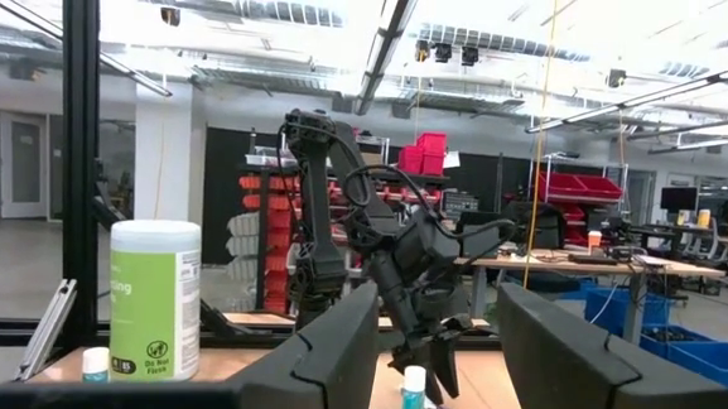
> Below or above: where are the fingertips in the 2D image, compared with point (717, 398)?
Above
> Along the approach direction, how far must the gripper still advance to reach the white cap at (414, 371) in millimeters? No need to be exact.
267 mm
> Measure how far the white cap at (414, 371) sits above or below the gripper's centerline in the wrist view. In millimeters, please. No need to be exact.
Down by 247 mm
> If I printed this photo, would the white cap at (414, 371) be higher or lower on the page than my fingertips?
Lower
